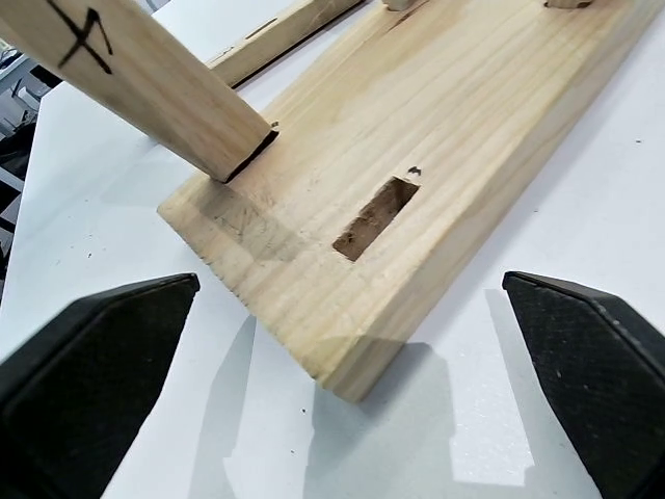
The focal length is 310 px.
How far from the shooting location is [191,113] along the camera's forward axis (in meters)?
0.129

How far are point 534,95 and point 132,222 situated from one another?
0.804 feet

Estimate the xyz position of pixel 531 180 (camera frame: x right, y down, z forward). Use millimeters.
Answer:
(72, -32, 121)

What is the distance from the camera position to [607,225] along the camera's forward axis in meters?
0.104

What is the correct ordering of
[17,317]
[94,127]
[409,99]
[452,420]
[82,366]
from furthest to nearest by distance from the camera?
[94,127]
[17,317]
[409,99]
[452,420]
[82,366]

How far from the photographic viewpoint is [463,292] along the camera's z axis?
110mm

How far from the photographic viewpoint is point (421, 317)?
0.108m

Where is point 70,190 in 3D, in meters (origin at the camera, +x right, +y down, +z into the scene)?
(-0.259, -0.070, 0.298)

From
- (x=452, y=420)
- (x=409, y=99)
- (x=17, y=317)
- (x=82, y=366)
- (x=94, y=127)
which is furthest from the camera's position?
(x=94, y=127)

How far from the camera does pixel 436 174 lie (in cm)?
9.8

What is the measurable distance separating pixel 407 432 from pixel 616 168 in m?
0.116

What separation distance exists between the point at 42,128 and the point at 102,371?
2.024 ft

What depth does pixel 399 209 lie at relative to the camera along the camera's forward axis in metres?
0.104

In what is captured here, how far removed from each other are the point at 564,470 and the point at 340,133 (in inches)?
5.01

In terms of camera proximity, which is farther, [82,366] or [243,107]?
[243,107]

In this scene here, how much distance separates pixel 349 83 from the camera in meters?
0.152

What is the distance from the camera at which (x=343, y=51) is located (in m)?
0.181

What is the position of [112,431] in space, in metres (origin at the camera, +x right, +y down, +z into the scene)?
(-0.047, 0.034, 0.063)

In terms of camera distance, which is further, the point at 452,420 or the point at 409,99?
the point at 409,99

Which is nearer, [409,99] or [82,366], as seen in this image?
[82,366]

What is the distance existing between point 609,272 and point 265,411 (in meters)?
0.123

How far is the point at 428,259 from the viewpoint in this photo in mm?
96

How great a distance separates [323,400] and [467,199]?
8.2 centimetres
